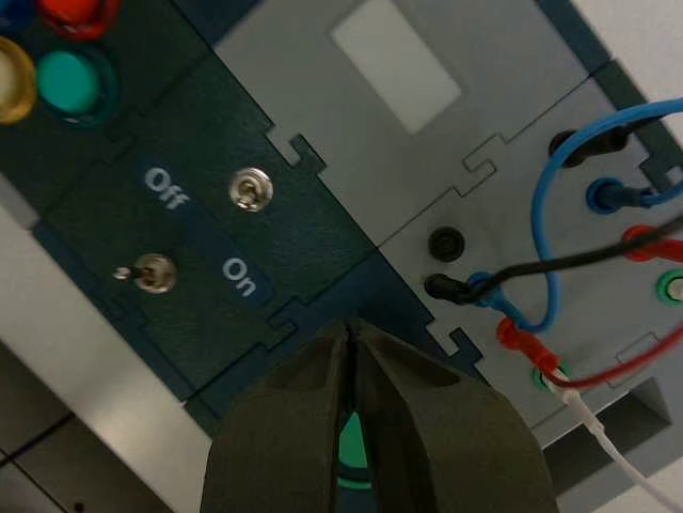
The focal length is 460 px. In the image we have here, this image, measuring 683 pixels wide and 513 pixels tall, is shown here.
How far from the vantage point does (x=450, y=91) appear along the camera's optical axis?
171 millimetres

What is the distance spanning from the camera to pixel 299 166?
17.8cm

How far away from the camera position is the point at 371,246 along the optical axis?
18.2cm

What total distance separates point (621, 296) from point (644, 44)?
9.9 cm

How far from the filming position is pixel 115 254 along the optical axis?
0.187 meters

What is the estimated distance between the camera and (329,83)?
0.172 m

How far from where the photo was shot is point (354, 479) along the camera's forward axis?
6.90 inches

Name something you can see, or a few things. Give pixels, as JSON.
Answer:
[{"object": "knob", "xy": [352, 442]}]

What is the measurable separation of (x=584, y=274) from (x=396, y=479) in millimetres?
120

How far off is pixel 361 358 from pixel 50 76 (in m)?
0.157

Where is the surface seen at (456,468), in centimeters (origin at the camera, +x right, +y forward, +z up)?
(1.7, 7.0, -3.2)

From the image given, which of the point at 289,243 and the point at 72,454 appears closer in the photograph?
the point at 289,243

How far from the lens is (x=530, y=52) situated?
0.549 feet

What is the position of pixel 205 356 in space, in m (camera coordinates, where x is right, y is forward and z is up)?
(-0.059, 0.193, -0.043)

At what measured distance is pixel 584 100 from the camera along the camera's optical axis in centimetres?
16.9

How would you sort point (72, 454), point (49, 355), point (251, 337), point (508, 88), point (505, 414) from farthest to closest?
point (72, 454)
point (49, 355)
point (251, 337)
point (508, 88)
point (505, 414)

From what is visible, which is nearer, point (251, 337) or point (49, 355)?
point (251, 337)

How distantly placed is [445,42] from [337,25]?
0.133 ft
